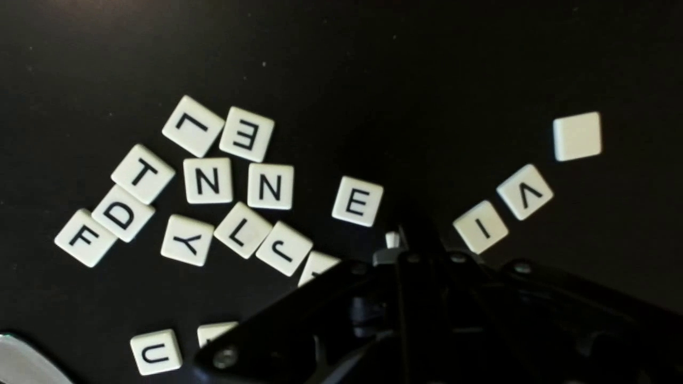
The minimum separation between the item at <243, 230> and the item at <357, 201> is 1.1 in.
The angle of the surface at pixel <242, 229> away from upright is 89 degrees.
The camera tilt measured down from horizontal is 79 degrees.
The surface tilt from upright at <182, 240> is 89 degrees.
